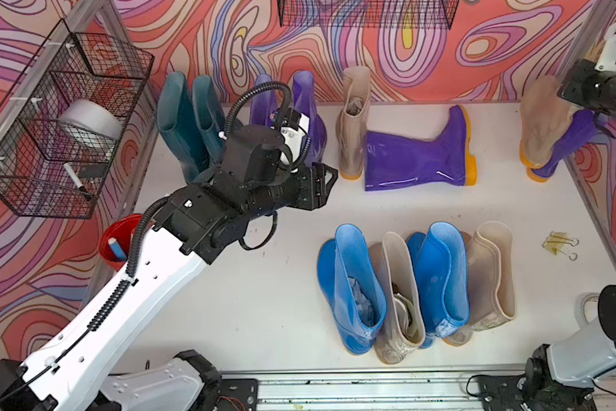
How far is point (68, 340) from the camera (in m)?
0.399
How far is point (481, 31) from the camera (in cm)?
108.7
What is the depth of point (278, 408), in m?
0.745
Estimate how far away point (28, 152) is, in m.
0.710
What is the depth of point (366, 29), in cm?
109.3
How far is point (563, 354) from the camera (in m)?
0.628
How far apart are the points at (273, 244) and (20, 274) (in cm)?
51.3
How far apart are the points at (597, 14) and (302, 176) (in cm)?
88.7
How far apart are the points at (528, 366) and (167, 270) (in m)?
0.615
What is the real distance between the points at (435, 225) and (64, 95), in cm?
73.6
